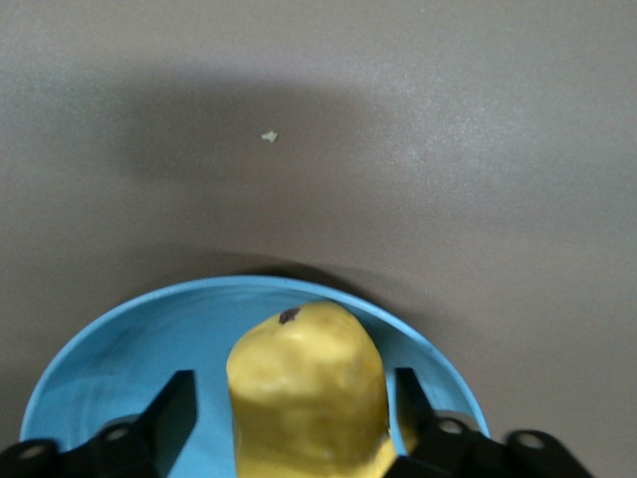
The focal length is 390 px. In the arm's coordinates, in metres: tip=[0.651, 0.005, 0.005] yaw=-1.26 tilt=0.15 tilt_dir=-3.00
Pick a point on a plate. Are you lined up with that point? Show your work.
Plate: at (103, 378)
Where the gripper would land: (295, 380)
Gap right in the picture ~ -0.081 m
Gap up in the picture ~ 0.003 m
Picture right, in the arm's axes = (cos(yaw), sin(yaw)) = (cos(-1.26), sin(-1.26)) = (0.306, -0.952)
Picture up, in the arm's axes = (-sin(yaw), cos(yaw)) = (0.952, 0.306)
Move = gap right * picture right + gap up * picture up = -0.081 * (0.306, -0.952) + 0.003 * (0.952, 0.306) = (-0.022, 0.078) m
New position = tip + move = (0.651, 0.005) + (-0.022, 0.078) = (0.629, 0.083) m
Distance to move = sqrt((-0.022)**2 + 0.078**2) = 0.081 m
Lined up (within 0.02 m)? 0.081 >= 0.02, so no
